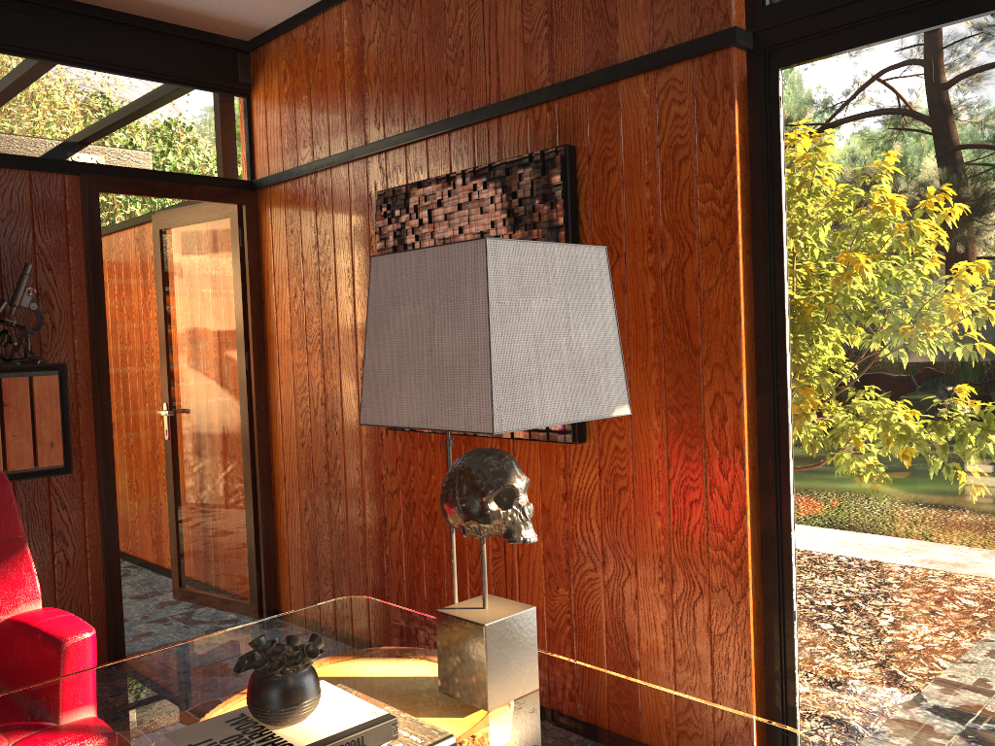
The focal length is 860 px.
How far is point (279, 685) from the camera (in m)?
1.14
